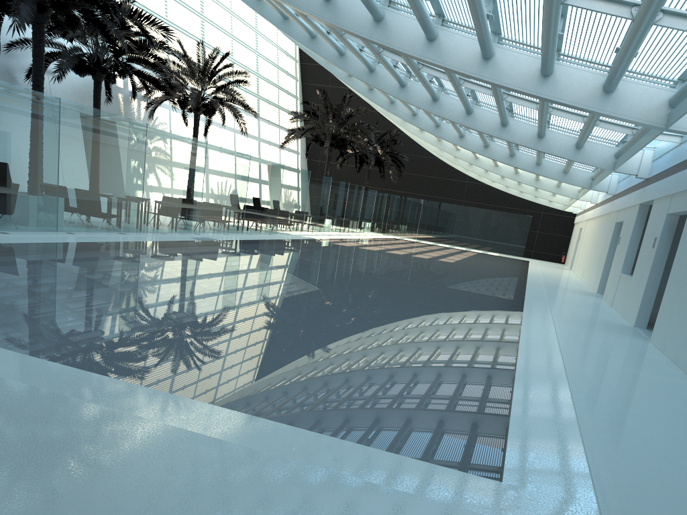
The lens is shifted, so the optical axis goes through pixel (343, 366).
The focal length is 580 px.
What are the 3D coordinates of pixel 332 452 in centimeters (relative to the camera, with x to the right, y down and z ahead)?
(-7, 54, 365)

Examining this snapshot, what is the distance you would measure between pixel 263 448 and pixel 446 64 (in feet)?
27.1

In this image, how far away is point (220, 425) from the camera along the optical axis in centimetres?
379

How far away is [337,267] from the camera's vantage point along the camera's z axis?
14.7m

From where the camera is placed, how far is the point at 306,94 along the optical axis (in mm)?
40874

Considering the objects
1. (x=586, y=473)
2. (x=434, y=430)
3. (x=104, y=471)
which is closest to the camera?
(x=104, y=471)

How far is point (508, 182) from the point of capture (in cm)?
3202

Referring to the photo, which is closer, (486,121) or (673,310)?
(673,310)

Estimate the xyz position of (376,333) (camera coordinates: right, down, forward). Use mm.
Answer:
(417, -419, 7489)

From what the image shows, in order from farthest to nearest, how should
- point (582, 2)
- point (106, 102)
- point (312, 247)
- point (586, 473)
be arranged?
point (106, 102) > point (312, 247) > point (582, 2) > point (586, 473)

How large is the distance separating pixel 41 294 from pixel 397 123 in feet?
78.3

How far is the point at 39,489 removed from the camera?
2684 millimetres

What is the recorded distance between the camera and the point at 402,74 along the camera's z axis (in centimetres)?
1635

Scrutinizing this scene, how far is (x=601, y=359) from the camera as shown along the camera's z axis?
7899 millimetres

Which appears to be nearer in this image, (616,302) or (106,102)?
(616,302)

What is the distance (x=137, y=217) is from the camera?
14.8m

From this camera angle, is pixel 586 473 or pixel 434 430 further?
pixel 434 430

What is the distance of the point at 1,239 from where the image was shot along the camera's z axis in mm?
10283

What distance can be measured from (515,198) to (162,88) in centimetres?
2513

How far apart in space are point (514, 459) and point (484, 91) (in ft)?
34.5

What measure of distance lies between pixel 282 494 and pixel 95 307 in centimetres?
448

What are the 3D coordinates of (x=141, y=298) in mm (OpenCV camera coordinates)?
(-2536, -847, 7333)

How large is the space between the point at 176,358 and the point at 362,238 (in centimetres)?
2692
